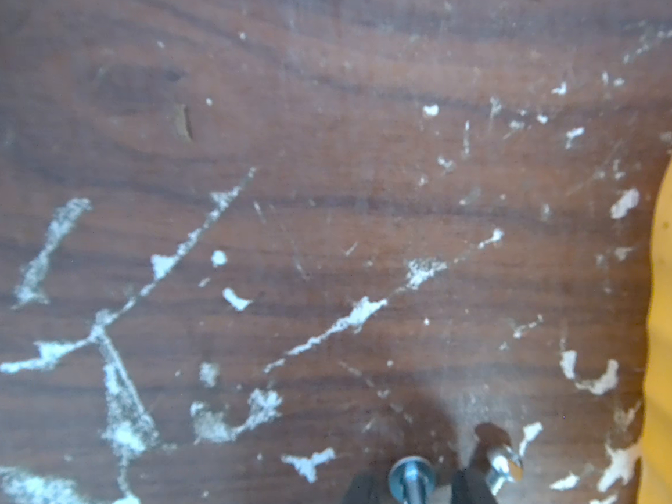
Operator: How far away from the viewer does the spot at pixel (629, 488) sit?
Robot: The spot at pixel (629, 488) sits 92 millimetres from the camera.
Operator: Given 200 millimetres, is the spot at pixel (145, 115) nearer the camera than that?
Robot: Yes.
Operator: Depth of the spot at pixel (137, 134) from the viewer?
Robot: The spot at pixel (137, 134) lies at roughly 89 millimetres from the camera.
